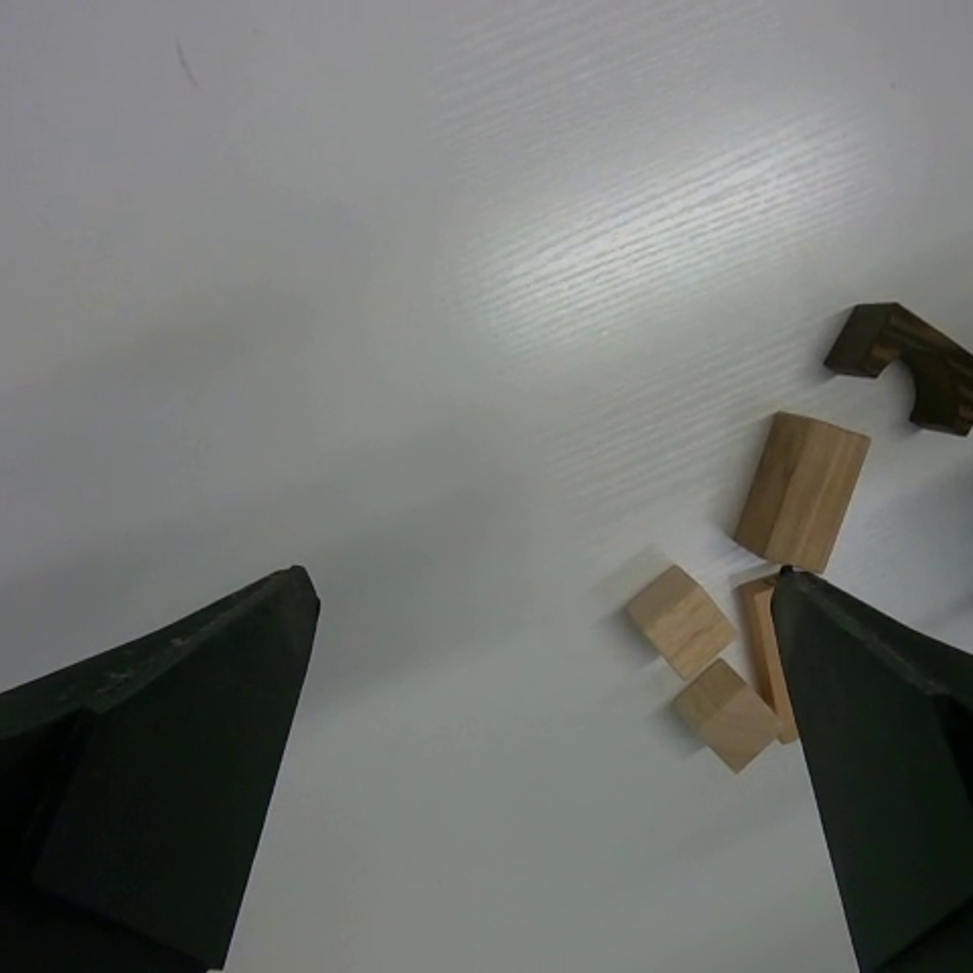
if the fingers only open to 5 centimeters, is the light tan block at <678, 617> too wide for them?
=> no
If the light tan block at <678, 617> were picked up and set down at the dark brown wooden block at <957, 384>, which way would it have moved across the image: left or right?
=> right
From what you can see on screen, is the light tan block at <678, 617> up or down from the dark brown wooden block at <957, 384>?
=> down
